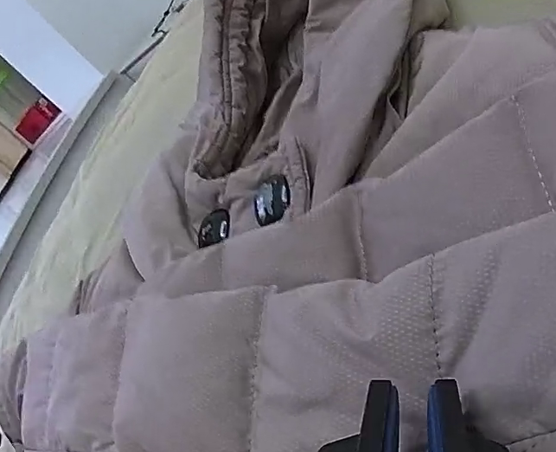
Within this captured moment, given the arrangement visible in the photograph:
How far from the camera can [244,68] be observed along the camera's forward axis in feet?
1.535

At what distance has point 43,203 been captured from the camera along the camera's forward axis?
1.746 meters

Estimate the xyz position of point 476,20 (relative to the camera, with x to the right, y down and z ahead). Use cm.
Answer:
(15.7, -17.6, 40.1)

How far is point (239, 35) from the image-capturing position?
0.473 metres

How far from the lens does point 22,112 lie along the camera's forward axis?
2.492 metres

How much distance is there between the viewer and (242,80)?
1.522ft

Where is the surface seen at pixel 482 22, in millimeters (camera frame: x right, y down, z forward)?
(158, -169, 391)

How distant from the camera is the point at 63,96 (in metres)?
2.217

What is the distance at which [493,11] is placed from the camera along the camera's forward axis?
39.3cm

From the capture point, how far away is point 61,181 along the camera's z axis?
1771 mm

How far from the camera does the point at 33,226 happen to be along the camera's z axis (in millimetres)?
1701
